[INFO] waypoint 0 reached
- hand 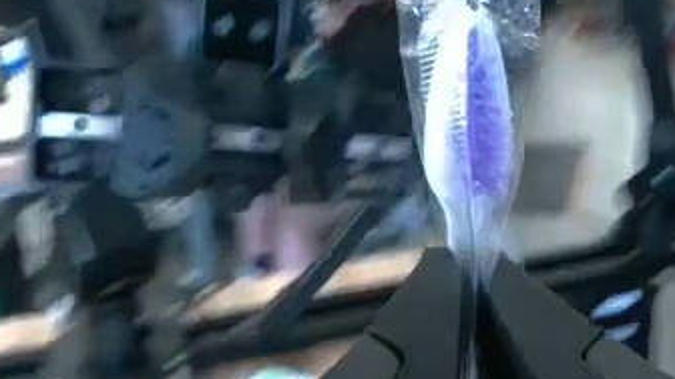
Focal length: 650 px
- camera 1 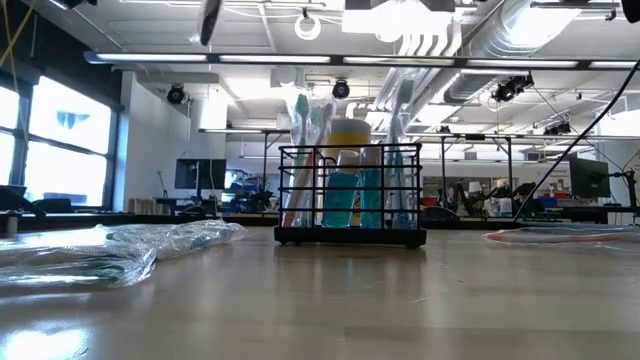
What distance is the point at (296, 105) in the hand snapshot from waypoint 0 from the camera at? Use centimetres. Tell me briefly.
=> Looks like 35.4 centimetres.
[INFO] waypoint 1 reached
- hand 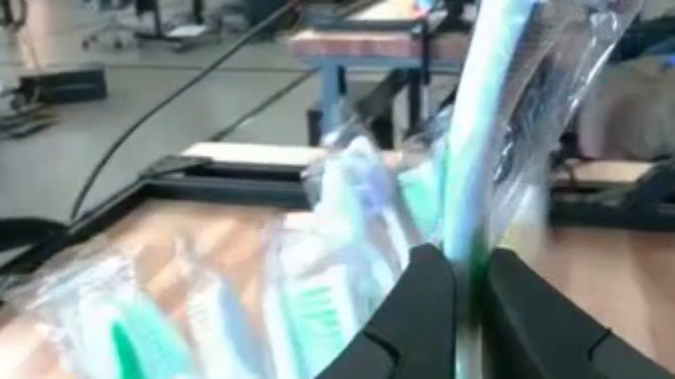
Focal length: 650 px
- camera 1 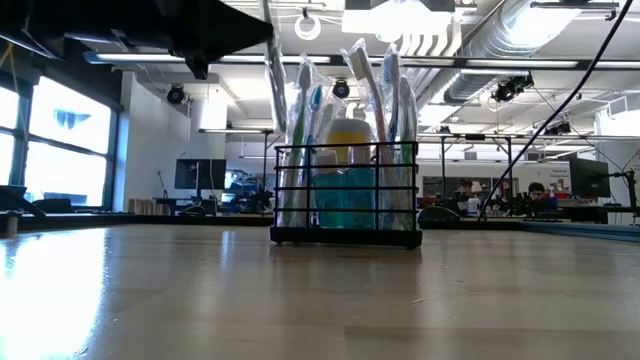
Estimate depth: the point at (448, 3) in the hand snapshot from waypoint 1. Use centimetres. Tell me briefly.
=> I'd estimate 170.9 centimetres.
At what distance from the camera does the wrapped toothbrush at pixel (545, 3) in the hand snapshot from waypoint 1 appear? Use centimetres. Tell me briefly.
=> 9.9 centimetres from the camera.
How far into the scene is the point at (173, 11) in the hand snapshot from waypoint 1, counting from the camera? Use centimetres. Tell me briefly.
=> Approximately 528.2 centimetres.
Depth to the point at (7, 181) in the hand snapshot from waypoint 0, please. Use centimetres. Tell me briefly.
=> Roughly 152.5 centimetres.
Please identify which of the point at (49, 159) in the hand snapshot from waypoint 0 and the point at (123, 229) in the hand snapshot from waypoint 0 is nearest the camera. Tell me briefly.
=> The point at (49, 159) in the hand snapshot from waypoint 0 is nearer.
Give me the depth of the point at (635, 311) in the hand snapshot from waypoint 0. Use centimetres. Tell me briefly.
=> Approximately 73.1 centimetres.
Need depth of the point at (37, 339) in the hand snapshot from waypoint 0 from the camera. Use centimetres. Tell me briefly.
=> 68.9 centimetres from the camera.
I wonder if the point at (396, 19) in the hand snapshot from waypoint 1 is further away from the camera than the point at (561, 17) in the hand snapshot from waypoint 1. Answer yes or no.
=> Yes.
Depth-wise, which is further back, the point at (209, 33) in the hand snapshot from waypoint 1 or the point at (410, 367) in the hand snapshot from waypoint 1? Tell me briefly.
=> Probably the point at (209, 33) in the hand snapshot from waypoint 1.
